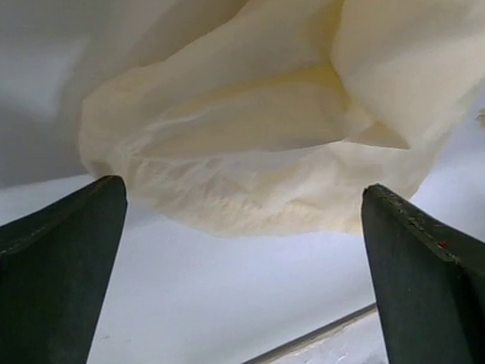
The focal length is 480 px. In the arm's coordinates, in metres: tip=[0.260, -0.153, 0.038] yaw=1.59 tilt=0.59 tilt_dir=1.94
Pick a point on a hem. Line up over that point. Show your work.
Hem: at (261, 181)
Spot straight below the gripper: (198, 138)
Error right in the image: about 0.024 m
Error up in the image: about -0.032 m
Image right, in the arm's axes = (cos(yaw), sin(yaw)) = (cos(1.59), sin(1.59)) = (-0.019, 1.000)
Image up, in the arm's axes = (-sin(yaw), cos(yaw)) = (-1.000, -0.019)
Move = error right * image right + error up * image up = 0.024 * (-0.019, 1.000) + (-0.032) * (-1.000, -0.019) = (0.032, 0.025) m
Target = tip + move = (0.260, -0.153) + (0.032, 0.025) = (0.292, -0.128) m
Distance to move = sqrt(0.032^2 + 0.025^2) = 0.041 m
Lined up before the move (within 0.02 m)? 0.041 >= 0.02, so no
